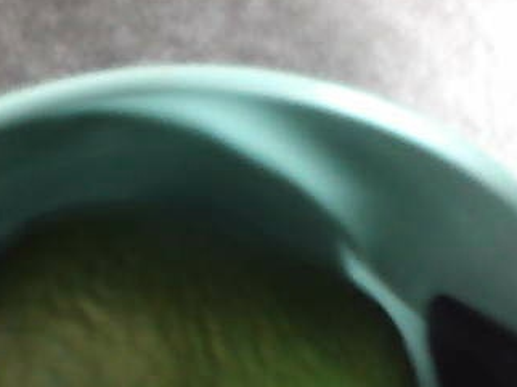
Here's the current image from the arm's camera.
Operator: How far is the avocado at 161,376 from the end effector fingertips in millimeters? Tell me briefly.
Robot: My estimate: 30 mm.
